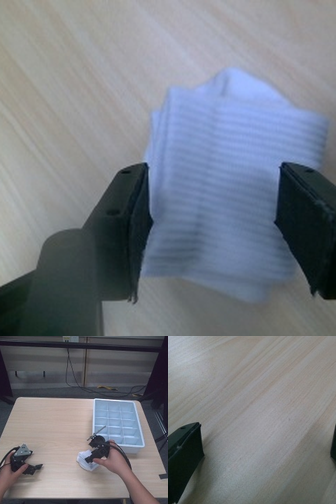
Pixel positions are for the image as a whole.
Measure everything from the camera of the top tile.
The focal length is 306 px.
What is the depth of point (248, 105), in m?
0.15
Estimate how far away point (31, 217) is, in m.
0.18
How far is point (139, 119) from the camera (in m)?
0.17
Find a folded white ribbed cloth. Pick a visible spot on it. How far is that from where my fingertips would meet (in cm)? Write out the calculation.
Where the fingertips would meet: pixel (211, 185), depth ≈ 11.2 cm
Folded white ribbed cloth: pixel (230, 149), depth ≈ 14.7 cm
Forward = object depth − fingertip depth = 14.7 − 11.2 = 3.5 cm
Right of the fingertips ≈ 1.2 cm
Down from the fingertips ≈ -1.5 cm
Distance = √(forward² + right² + down²) = √(3.5² + 1.2² + (-1.5)²) = 4.0 cm
